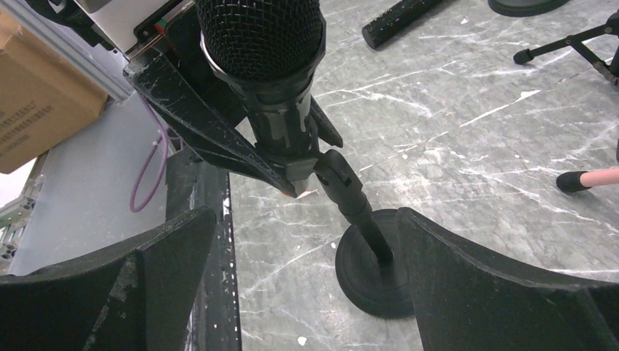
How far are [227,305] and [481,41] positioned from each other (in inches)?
19.63

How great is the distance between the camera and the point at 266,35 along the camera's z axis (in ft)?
0.34

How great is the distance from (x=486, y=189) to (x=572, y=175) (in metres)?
0.07

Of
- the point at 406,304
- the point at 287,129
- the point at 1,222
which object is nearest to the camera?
the point at 287,129

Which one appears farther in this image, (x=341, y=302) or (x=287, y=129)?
(x=341, y=302)

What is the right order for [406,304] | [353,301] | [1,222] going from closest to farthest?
[406,304], [353,301], [1,222]

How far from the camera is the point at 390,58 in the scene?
50.8cm

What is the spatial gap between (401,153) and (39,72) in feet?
2.61

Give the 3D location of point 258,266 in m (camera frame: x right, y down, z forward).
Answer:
(-0.072, 0.116, 0.400)

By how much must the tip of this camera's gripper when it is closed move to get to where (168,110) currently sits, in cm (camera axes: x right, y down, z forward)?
(-7.4, -5.3, 2.3)

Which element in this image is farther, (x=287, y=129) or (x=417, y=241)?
(x=287, y=129)

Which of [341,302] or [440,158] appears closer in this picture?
[341,302]

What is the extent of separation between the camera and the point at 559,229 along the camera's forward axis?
0.965 feet

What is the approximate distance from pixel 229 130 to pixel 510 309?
16.4 centimetres

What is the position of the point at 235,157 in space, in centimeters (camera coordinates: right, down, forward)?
(-5.6, -1.2, 22.1)

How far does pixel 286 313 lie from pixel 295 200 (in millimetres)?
142

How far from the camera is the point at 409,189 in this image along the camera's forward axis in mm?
375

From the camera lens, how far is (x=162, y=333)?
102 millimetres

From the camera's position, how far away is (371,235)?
0.27 meters

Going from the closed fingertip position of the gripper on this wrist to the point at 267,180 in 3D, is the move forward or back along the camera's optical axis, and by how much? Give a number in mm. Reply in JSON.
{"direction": "forward", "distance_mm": 76}

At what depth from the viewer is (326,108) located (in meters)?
0.50

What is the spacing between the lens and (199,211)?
0.14m

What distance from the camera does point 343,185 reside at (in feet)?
0.64

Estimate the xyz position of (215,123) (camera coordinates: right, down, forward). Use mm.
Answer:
(-58, -29, 185)

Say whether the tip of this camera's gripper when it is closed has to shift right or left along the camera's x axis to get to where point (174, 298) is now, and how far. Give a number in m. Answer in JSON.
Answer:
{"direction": "left", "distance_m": 0.043}

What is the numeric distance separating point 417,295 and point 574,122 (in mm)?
344

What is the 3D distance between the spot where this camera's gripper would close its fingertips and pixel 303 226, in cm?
26.1
